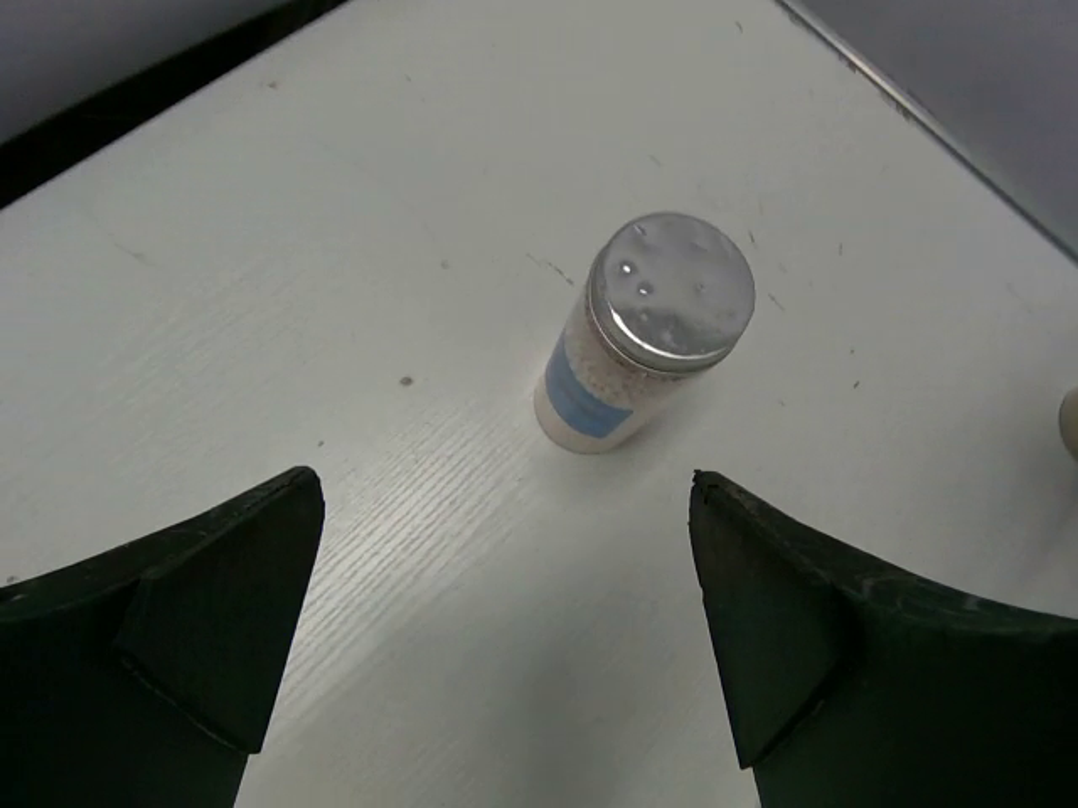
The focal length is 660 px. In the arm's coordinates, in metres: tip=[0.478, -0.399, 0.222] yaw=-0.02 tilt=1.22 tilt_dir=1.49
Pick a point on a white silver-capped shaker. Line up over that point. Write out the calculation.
White silver-capped shaker: pixel (649, 354)
Spot straight below the gripper: (458, 569)
Offset right in the image ≈ 0.056 m
Offset up in the image ≈ 0.058 m
Image right, in the arm's axes = (cos(yaw), sin(yaw)) = (cos(-0.02), sin(-0.02)) = (1.000, -0.020)
Image up, in the arm's axes = (-sin(yaw), cos(yaw)) = (0.020, 1.000)
Move = offset right × image right + offset up × image up = 0.056 × (1.000, -0.020) + 0.058 × (0.020, 1.000) = (0.057, 0.057) m
Target = tip + move = (0.478, -0.399) + (0.057, 0.057) = (0.535, -0.342) m
Distance to move = √(0.057² + 0.057²) = 0.081 m
Lined up already (within 0.02 m)? 0.081 ≥ 0.02, so no
